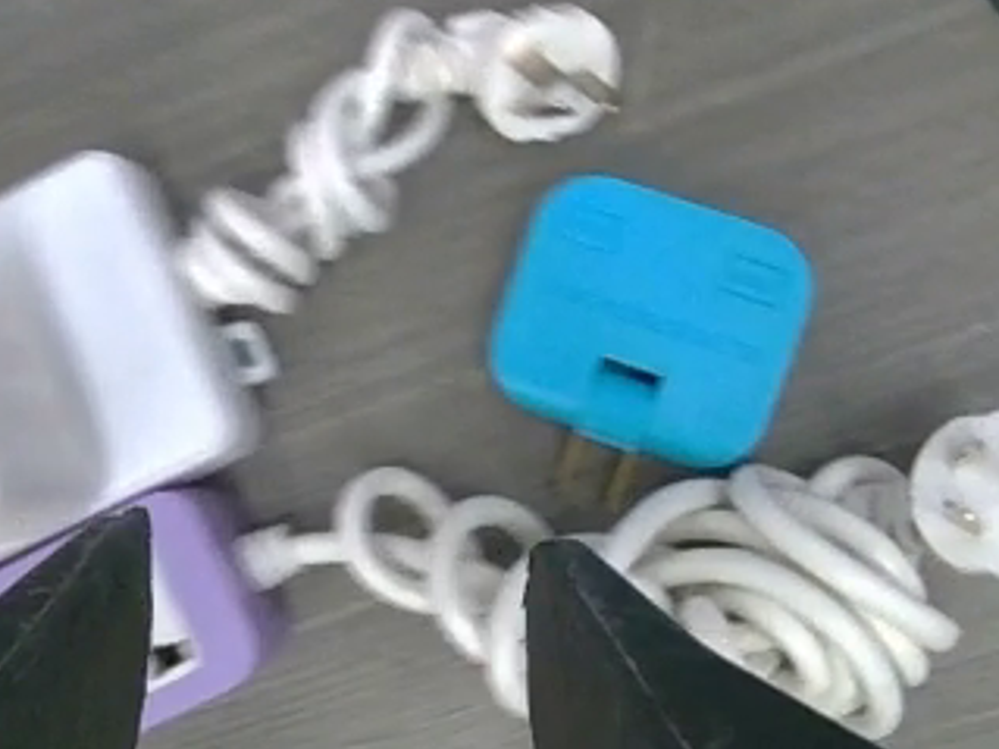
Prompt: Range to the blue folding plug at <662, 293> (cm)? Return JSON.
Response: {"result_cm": 30.6}

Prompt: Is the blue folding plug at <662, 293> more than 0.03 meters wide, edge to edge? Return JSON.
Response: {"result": true}

